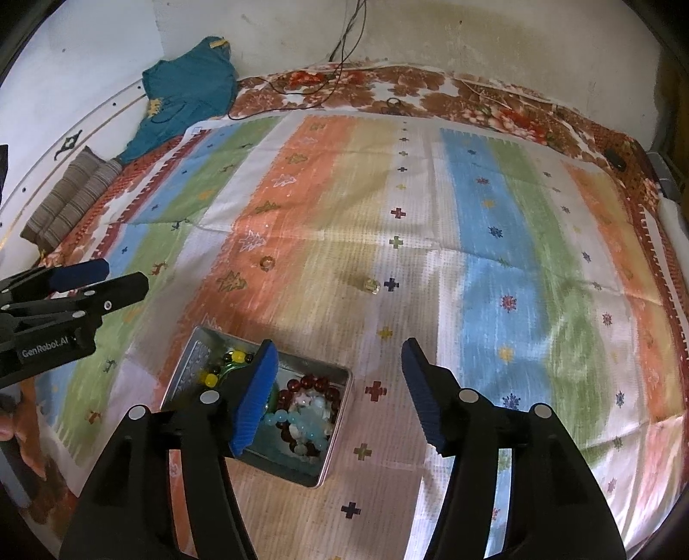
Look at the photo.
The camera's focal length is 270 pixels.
Operator: Need depth of the point at (559, 353) from the camera.
Robot: Approx. 0.22 m
Operator: Need depth of the tin seen at (340, 414) from the camera.
Robot: Approx. 0.16 m
Operator: Need depth of the point at (354, 112) from the camera.
Robot: Approx. 0.56 m
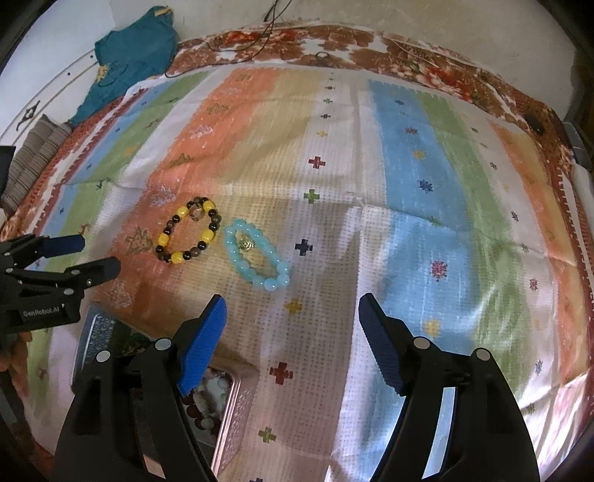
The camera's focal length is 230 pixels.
Operator: Need depth of the tin seen at (238, 400) from the camera.
Robot: Approx. 0.11 m
Operator: Need depth of the point at (293, 112) from the camera.
Robot: Approx. 0.32 m
Operator: Need depth of the point at (238, 210) from the camera.
Robot: Approx. 0.24 m
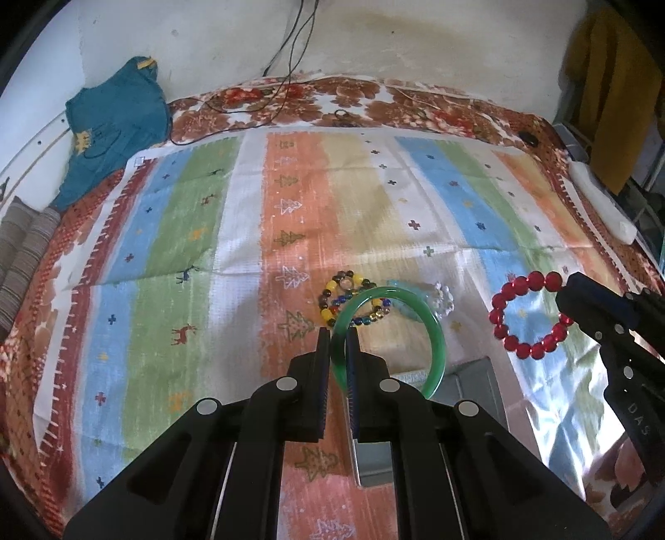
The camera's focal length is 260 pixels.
Operator: Need depth of the striped cloth seen at (249, 233) from the camera.
Robot: Approx. 0.35 m
Operator: Need depth of the shiny metal tray seen at (478, 374) from the camera.
Robot: Approx. 0.21 m
Operator: Need depth of the point at (286, 86) from the camera.
Robot: Approx. 0.67 m
